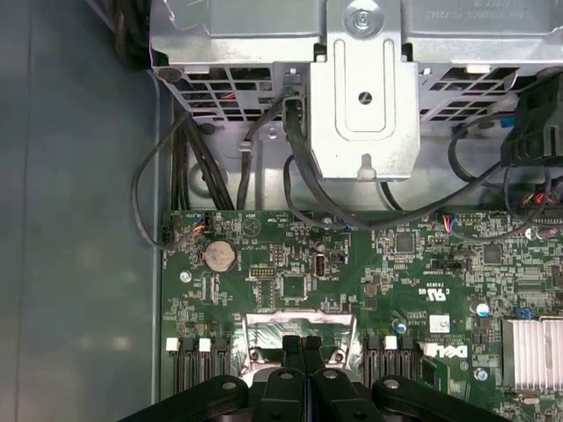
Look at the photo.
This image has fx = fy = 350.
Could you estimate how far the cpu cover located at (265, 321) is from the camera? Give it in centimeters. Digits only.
22.4

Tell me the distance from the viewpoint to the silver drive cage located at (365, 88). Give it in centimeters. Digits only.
15.4

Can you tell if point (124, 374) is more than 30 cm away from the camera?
No.

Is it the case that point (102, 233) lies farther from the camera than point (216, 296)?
No.

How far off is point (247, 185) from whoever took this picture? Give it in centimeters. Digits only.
25.1

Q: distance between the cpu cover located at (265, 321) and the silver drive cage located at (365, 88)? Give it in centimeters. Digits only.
15.1

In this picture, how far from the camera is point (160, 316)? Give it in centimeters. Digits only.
23.3

